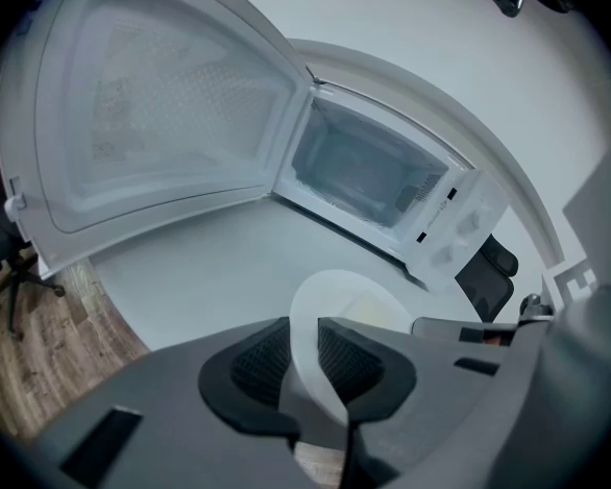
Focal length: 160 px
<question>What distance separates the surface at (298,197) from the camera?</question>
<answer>It's roughly 321 mm from the lens.</answer>
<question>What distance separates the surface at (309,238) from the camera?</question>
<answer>It's roughly 266 mm from the lens.</answer>
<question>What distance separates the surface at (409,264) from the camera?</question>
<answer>It's roughly 294 mm from the lens.</answer>
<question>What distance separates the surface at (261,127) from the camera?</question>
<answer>It's roughly 200 mm from the lens.</answer>
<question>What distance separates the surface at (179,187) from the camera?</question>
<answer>It's roughly 138 mm from the lens.</answer>
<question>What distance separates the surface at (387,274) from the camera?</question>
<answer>It's roughly 282 mm from the lens.</answer>
